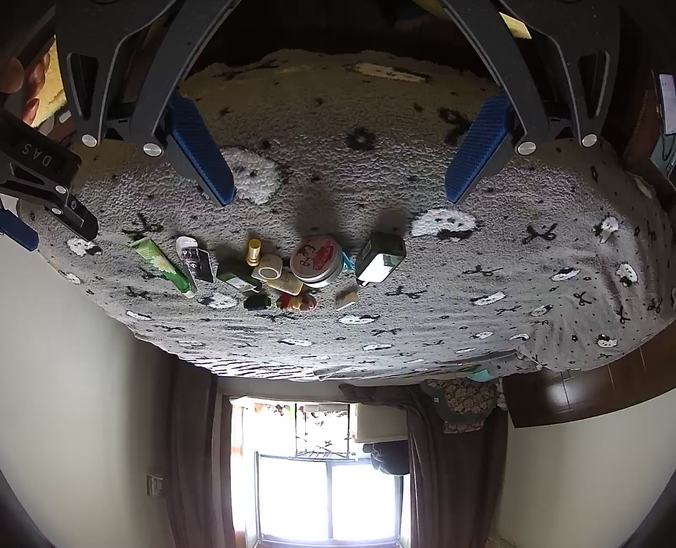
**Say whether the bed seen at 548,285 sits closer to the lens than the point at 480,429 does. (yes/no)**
Yes.

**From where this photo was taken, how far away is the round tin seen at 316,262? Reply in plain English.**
The round tin seen at 316,262 sits about 12.6 inches away.

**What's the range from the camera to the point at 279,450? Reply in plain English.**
It's 81.9 inches away.

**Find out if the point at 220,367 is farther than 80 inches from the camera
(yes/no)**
No.

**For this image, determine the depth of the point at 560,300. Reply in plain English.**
About 22.2 inches from the camera.

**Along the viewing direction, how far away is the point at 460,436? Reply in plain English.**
The depth is 57.2 inches.

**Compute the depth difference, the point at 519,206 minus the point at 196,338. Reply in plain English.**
-18.1 inches, approximately.

